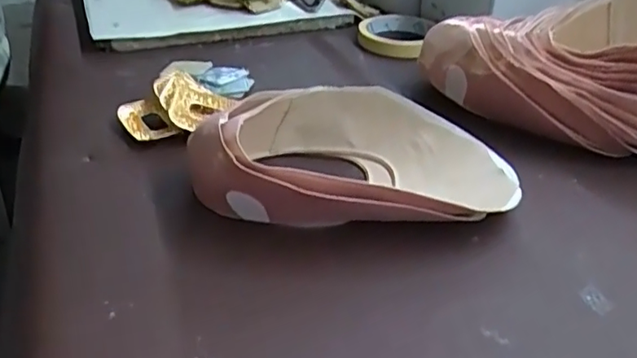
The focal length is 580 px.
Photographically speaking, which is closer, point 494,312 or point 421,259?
point 494,312

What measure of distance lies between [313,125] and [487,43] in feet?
0.532

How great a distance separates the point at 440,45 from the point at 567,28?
0.339 ft

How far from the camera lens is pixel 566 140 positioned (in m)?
0.448

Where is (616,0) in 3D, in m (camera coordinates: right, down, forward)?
(0.237, -0.142, 0.461)

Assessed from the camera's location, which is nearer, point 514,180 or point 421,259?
point 421,259

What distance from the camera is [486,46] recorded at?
46.4 cm

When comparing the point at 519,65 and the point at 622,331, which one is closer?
the point at 622,331

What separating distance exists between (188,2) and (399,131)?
358 millimetres

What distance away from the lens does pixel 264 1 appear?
0.666 meters

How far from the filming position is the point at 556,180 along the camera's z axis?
42.6 centimetres

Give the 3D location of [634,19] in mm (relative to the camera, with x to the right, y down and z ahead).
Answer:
(259, -131, 473)

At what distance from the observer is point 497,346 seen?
0.300 meters

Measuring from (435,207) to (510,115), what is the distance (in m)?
0.165

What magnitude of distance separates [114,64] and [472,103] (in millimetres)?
366

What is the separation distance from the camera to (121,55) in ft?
2.035

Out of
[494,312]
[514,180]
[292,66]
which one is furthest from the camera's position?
[292,66]

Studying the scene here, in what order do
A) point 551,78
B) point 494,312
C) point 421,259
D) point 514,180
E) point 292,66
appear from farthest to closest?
point 292,66, point 551,78, point 514,180, point 421,259, point 494,312

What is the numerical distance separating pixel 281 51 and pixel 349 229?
317 mm

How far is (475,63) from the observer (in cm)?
47.5

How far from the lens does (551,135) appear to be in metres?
0.454

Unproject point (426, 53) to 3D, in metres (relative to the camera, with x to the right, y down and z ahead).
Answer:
(0.098, -0.115, 0.527)

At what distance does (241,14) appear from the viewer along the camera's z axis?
2.134ft
